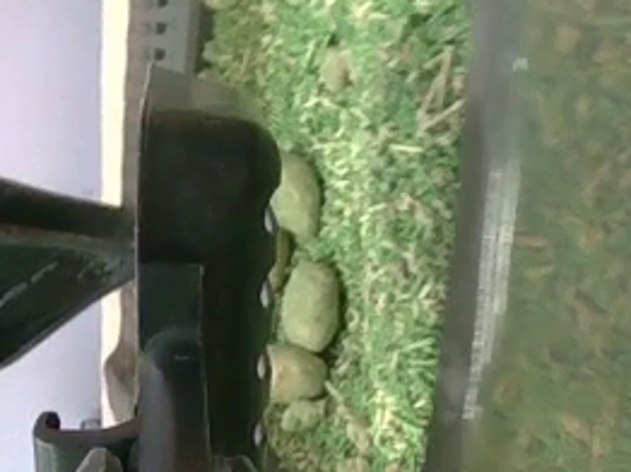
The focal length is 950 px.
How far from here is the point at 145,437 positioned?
0.450 feet

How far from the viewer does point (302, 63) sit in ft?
1.18

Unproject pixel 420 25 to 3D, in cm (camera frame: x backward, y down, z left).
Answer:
(-25.3, -5.3, -2.6)

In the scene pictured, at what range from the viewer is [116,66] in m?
0.72

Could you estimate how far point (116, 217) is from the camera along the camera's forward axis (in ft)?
1.39

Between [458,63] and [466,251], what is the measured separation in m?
0.13

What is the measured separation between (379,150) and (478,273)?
19.7 cm

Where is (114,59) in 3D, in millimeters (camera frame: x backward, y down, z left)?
(-727, -135, 155)

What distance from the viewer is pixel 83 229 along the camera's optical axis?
41.2 centimetres

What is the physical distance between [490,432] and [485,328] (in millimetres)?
13

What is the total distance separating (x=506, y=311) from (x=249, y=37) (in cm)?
29.1

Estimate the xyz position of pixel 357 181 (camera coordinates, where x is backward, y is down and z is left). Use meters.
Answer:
(-0.330, -0.018, -0.014)

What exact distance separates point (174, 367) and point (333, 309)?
0.629 ft

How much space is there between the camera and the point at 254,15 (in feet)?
1.25

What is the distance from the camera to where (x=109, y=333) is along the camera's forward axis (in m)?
0.77

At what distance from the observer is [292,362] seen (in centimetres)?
36.0

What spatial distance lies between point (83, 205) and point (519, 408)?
33.3 cm

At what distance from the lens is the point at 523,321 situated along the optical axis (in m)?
0.11
